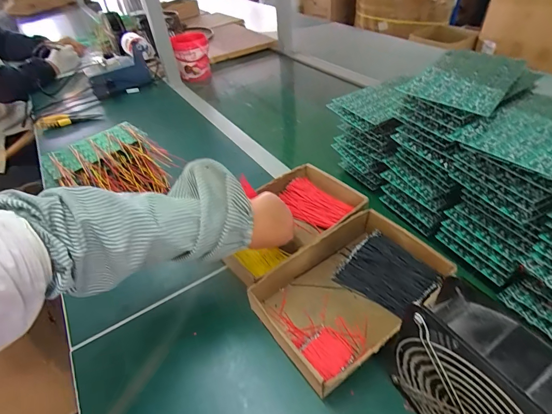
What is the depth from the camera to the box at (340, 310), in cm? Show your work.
Edges: (283, 351), (416, 237)
Real size across the line of sight: about 22.9 cm
Size in pixels = sqrt((416 - 283)^2 + (351 - 237)^2) = 175 px
Focal length: about 330 px
Depth = focal length * real size / size in pixels = 330 * 22.9 / 175 = 43.2 cm
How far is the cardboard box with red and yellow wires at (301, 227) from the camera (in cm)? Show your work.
Edges: (223, 262), (343, 182)
Real size across the line of sight: about 23.0 cm
Size in pixels = sqrt((343 - 223)^2 + (262 - 182)^2) = 144 px
Depth = focal length * real size / size in pixels = 330 * 23.0 / 144 = 52.7 cm
